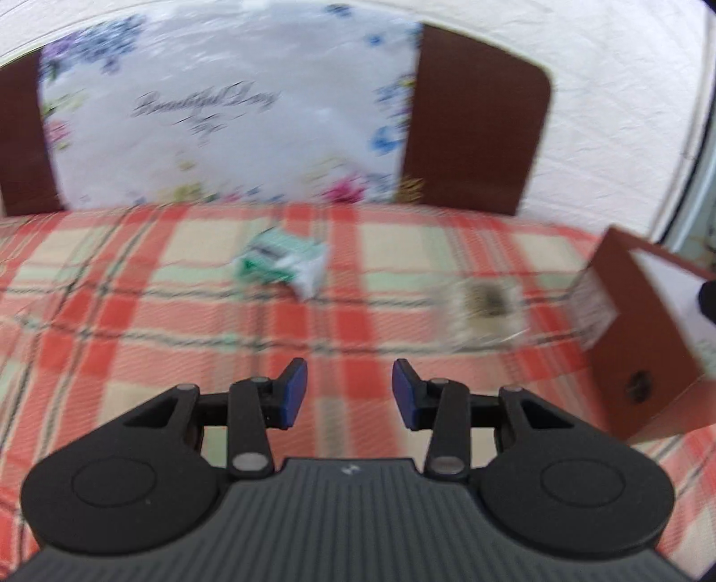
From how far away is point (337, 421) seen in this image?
0.189 meters

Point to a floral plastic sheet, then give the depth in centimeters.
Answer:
[224, 112], 31.0 centimeters

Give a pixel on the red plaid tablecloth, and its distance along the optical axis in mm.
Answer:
(134,340), 206 mm

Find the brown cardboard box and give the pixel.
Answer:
[636,340]

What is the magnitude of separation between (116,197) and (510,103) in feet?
1.706

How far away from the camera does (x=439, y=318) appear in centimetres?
26.7

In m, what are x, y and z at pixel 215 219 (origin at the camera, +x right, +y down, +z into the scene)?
(-0.141, -0.073, 0.330)

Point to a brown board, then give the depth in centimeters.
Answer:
[475,117], 34.7 centimeters

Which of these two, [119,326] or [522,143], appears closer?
[119,326]

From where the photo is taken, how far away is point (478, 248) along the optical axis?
347mm

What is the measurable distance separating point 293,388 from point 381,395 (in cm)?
11.4

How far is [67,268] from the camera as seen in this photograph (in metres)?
0.243

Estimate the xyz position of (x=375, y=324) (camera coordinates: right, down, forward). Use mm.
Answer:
(21, 28, 253)

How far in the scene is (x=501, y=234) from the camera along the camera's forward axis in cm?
37.4

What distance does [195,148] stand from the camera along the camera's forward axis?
0.330m

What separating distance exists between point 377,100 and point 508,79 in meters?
0.172

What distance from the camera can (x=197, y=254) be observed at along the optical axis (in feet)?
0.926

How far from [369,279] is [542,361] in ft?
0.551

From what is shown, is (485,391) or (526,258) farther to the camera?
(526,258)

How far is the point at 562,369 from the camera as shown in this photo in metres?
0.237

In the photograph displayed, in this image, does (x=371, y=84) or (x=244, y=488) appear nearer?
(x=244, y=488)
